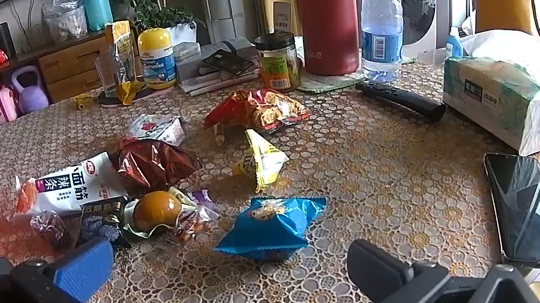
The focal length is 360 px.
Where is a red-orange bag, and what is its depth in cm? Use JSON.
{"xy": [256, 113], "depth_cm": 39.1}
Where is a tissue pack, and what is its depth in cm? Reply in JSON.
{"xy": [502, 100], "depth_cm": 30.8}
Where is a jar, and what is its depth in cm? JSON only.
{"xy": [278, 62], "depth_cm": 52.0}
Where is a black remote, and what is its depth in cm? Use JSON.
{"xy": [399, 100], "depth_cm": 43.9}
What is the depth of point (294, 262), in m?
0.260
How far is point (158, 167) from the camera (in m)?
0.350
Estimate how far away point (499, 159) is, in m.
0.300
